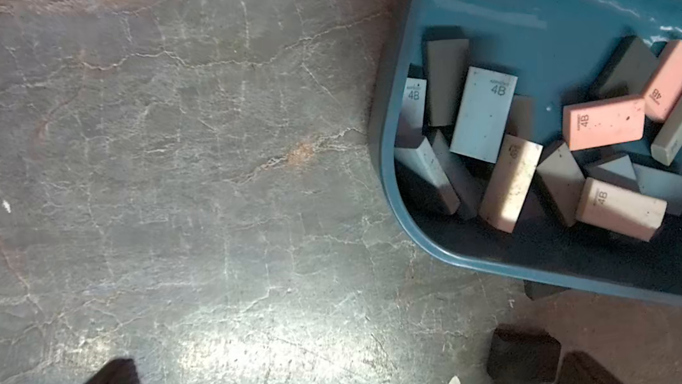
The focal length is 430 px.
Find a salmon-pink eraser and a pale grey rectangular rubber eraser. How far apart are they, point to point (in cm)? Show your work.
Salmon-pink eraser: pixel (598, 124), depth: about 25.6 cm
Pale grey rectangular rubber eraser: pixel (670, 140), depth: about 26.5 cm
Difference across the image: about 5.1 cm
Depth difference = 26.5 - 25.6 = 0.9 cm
Total distance = sqrt(difference across the image^2 + depth difference^2) = sqrt(5.1^2 + 0.9^2) = 5.2 cm
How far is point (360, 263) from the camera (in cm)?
25.0
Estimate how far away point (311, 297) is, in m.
0.245
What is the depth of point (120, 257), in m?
0.220
